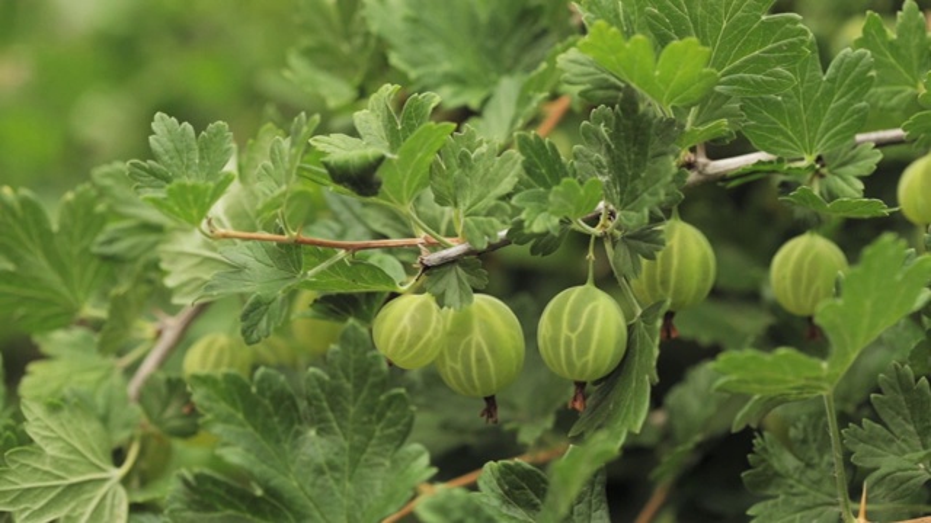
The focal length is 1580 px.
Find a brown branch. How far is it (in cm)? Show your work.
Pixel: (329, 243)
Endpoints: (210, 234), (460, 243)
Span in the image = √((460 - 210)² + (243 - 234)²) = 250 px
True span ≈ 4.6 cm
Depth = focal length × true span / span in the image = 1580 × 4.6 / 250 = 29.1 cm
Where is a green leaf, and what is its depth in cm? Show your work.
Pixel: (652, 70)
Endpoints: (582, 39), (713, 86)
Span in the image = √((713 - 582)² + (86 - 39)²) = 139 px
True span ≈ 2.4 cm
Depth = focal length × true span / span in the image = 1580 × 2.4 / 139 = 27.3 cm
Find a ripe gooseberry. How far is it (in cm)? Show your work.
Pixel: (482, 350)
Endpoints: (482, 416), (483, 295)
Span in the image = √((483 - 482)² + (416 - 295)²) = 121 px
True span ≈ 2.3 cm
Depth = focal length × true span / span in the image = 1580 × 2.3 / 121 = 30.0 cm
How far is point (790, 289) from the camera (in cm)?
31.4
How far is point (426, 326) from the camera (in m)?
0.289
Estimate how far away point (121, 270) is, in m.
0.385
